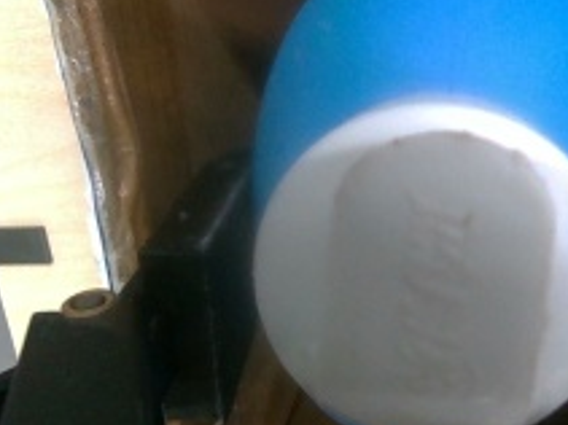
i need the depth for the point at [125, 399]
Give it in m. about 0.061 meters
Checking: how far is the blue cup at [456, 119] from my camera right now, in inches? about 2.4 inches
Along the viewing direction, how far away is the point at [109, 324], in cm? about 7.1 centimeters
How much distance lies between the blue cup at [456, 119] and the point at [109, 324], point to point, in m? about 0.046 meters
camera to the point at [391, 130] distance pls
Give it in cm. about 6.3 centimeters
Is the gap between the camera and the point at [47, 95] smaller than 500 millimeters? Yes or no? yes
